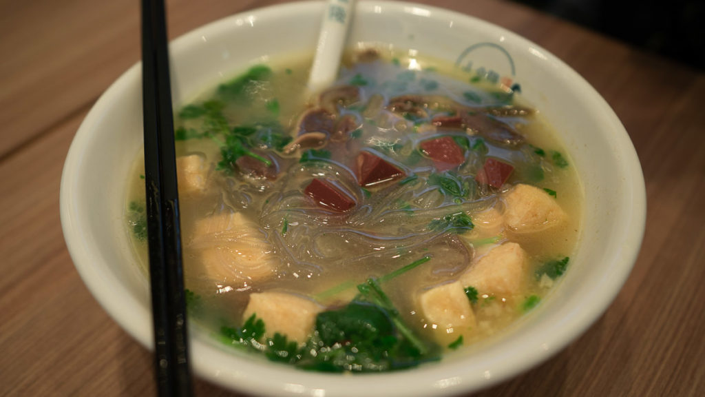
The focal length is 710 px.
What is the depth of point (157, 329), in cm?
19.3
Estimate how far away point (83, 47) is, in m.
0.37
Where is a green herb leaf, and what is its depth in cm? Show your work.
Position in the image: (244, 83)
Endpoints: (222, 96), (270, 68)
Size in the image = sqrt((270 - 222)^2 + (96 - 68)^2) = 56 px
Actual size: about 2.5 cm
Depth = focal length * actual size / size in the image = 710 * 2.5 / 56 = 31.7 cm
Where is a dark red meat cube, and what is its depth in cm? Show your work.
Position in the image: (328, 196)
Endpoints: (307, 186), (353, 206)
Size in the image = sqrt((353 - 307)^2 + (206 - 186)^2) = 50 px
Actual size: about 1.8 cm
Depth = focal length * actual size / size in the image = 710 * 1.8 / 50 = 25.6 cm
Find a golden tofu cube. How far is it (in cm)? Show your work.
Position in the image: (498, 271)
Endpoints: (465, 286), (526, 255)
Size in the image = sqrt((526 - 465)^2 + (286 - 255)^2) = 68 px
Actual size: about 2.2 cm
Depth = focal length * actual size / size in the image = 710 * 2.2 / 68 = 23.0 cm
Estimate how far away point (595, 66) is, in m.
0.36
